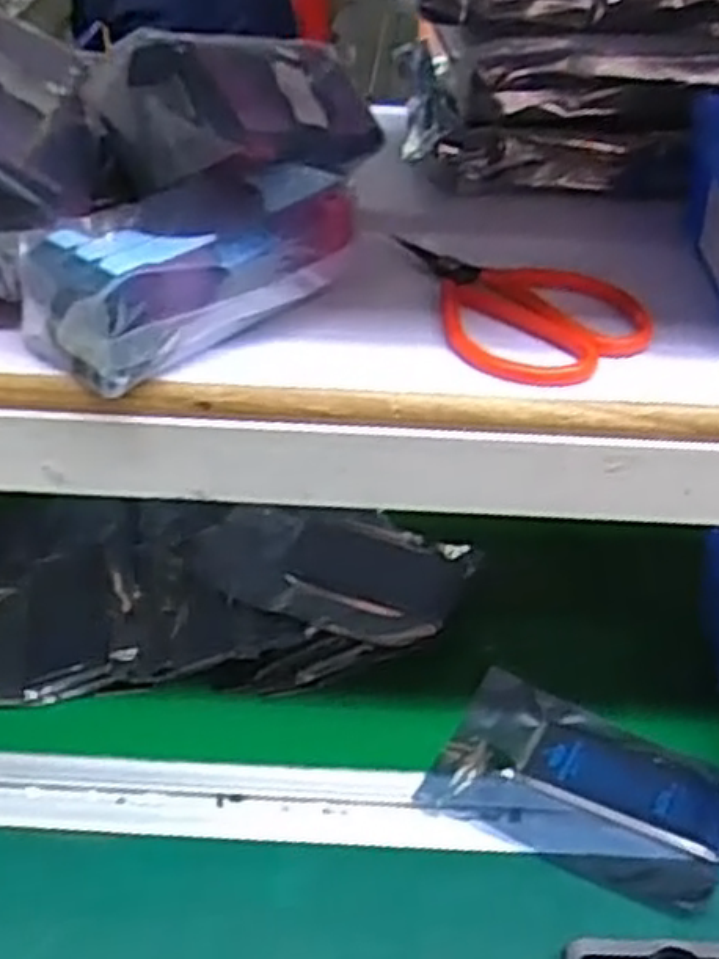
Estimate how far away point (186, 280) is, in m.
0.38
